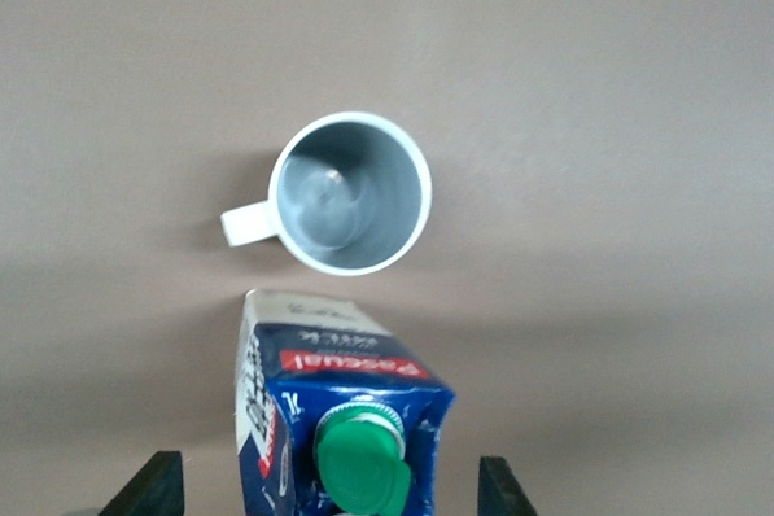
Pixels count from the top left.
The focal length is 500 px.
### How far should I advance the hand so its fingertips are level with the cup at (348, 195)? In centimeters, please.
19.6 cm

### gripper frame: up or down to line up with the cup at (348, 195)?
Up

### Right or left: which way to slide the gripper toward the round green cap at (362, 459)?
Right

